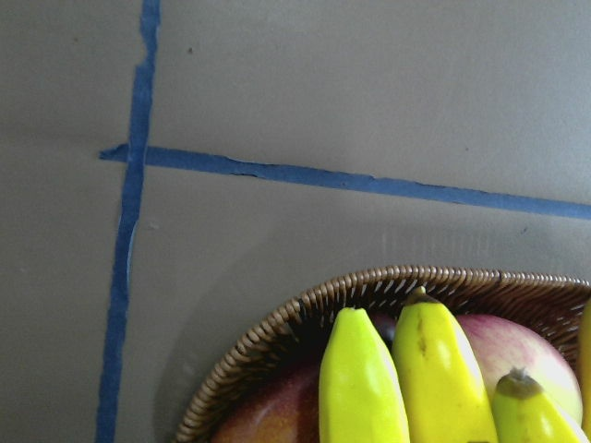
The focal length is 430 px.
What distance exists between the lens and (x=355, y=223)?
25.2 centimetres

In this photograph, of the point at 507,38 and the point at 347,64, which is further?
the point at 507,38

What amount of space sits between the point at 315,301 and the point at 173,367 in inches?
3.56

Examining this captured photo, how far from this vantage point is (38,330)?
0.213 m

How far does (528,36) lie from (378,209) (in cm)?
15.3

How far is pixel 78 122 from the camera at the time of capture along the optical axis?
213 millimetres

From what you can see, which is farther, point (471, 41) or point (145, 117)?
point (471, 41)

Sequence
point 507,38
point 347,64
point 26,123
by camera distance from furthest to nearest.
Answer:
point 507,38
point 347,64
point 26,123

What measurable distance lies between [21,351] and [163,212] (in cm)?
9.7

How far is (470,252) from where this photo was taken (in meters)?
0.272

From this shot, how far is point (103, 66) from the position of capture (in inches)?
8.43

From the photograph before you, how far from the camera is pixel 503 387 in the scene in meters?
0.174

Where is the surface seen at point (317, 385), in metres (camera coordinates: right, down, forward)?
(0.009, 0.072, 0.187)

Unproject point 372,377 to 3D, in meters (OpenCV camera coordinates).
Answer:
(0.029, 0.059, 0.161)

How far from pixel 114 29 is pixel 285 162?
0.109m

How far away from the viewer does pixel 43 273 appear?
0.698 feet

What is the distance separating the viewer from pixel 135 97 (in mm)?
218

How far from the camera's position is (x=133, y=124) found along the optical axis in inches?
8.62

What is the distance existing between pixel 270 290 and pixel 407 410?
0.324ft

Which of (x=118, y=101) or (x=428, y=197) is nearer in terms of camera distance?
(x=118, y=101)

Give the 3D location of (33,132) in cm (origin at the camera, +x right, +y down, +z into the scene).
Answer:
(-12.8, -4.3, 20.8)

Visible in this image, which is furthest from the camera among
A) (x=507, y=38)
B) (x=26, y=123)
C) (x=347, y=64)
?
(x=507, y=38)

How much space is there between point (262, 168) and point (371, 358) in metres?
0.119
